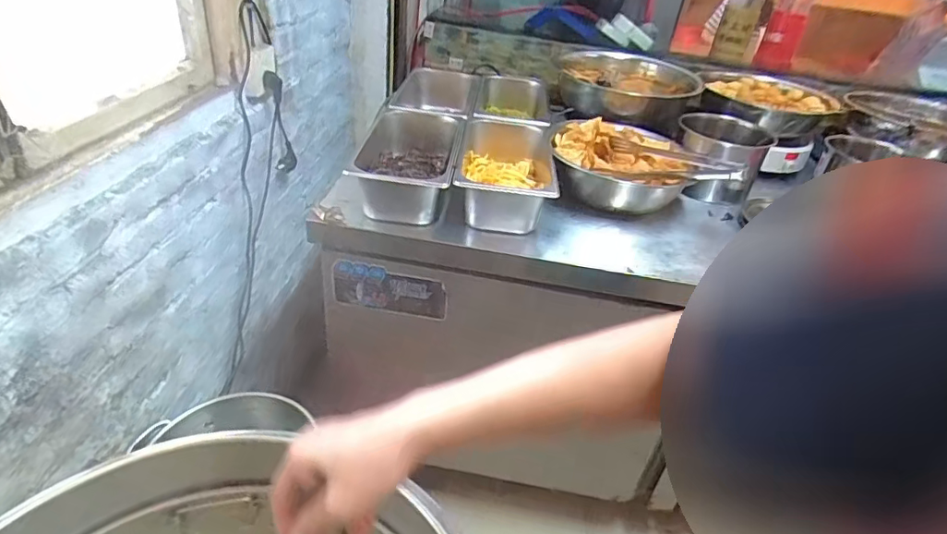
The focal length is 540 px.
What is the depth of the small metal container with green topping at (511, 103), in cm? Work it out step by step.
Opposite edges: (477, 96), (549, 106)
True size ~ 17.4 cm
Size in pixels = sqrt((549 - 477)**2 + (106 - 96)**2) = 73 px
Distance from the camera = focal length * true size / size in pixels = 540 * 17.4 / 73 = 128.7 cm
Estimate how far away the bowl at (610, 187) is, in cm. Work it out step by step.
Opposite edges: (559, 166), (692, 182)
True size ~ 27.8 cm
Size in pixels = sqrt((692 - 559)**2 + (182 - 166)**2) = 134 px
Distance from the camera = focal length * true size / size in pixels = 540 * 27.8 / 134 = 112.0 cm
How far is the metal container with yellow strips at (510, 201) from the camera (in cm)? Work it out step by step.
Opposite edges: (508, 121), (508, 234)
True size ~ 21.4 cm
Size in pixels = 234 - 121 = 113 px
Distance from the camera = focal length * true size / size in pixels = 540 * 21.4 / 113 = 102.3 cm
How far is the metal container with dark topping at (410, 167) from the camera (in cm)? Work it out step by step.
Opposite edges: (344, 170), (454, 170)
True size ~ 20.3 cm
Size in pixels = 454 - 344 = 110 px
Distance from the camera = focal length * true size / size in pixels = 540 * 20.3 / 110 = 99.7 cm
